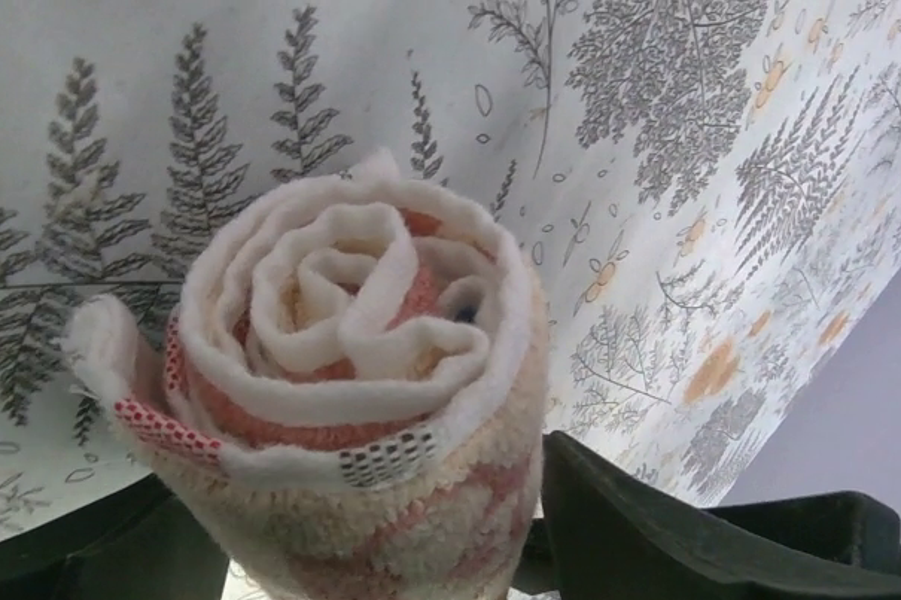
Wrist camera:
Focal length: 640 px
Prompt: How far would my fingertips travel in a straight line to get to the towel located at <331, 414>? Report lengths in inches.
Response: 2.7 inches

